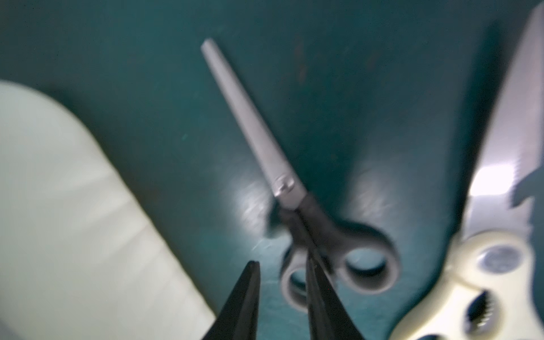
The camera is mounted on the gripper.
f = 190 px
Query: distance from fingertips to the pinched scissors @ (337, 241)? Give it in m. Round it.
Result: 0.03 meters.
